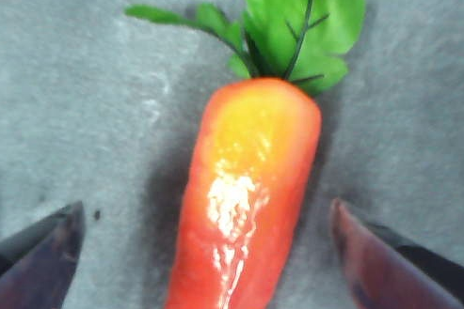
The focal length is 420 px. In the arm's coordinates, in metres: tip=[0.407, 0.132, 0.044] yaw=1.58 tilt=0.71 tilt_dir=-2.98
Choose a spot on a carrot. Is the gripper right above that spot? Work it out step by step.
Carrot: at (244, 198)
Going straight down, the gripper lands at: (209, 211)
Error right in the picture ≈ 0.011 m
Error up in the picture ≈ 0.002 m
Picture right, in the arm's axes = (cos(yaw), sin(yaw)) = (cos(1.58), sin(1.58)) = (-0.009, 1.000)
Picture up, in the arm's axes = (-sin(yaw), cos(yaw)) = (-1.000, -0.009)
Move = error right × picture right + error up × picture up = 0.011 × (-0.009, 1.000) + 0.002 × (-1.000, -0.009) = (-0.002, 0.011) m
Goal = tip + move = (0.407, 0.132) + (-0.002, 0.011) = (0.405, 0.143) m
Length of the move = √((-0.002)² + 0.011²) = 0.011 m
Lined up (within 0.02 m)? 0.011 < 0.02, so yes
